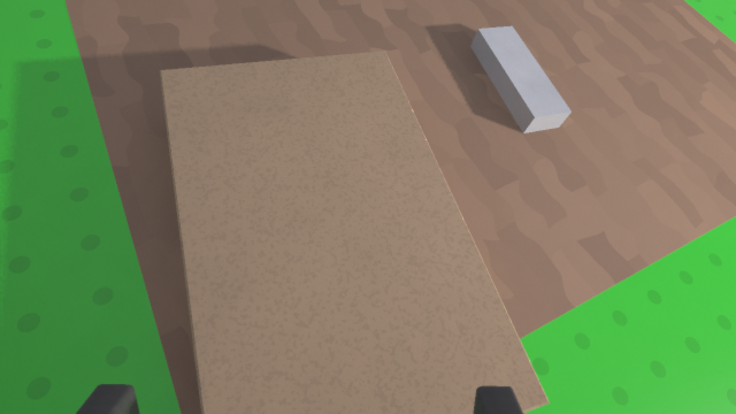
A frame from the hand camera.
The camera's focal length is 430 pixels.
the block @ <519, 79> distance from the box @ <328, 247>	15 cm
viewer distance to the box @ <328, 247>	15 cm
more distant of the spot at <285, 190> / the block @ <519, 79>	the block @ <519, 79>
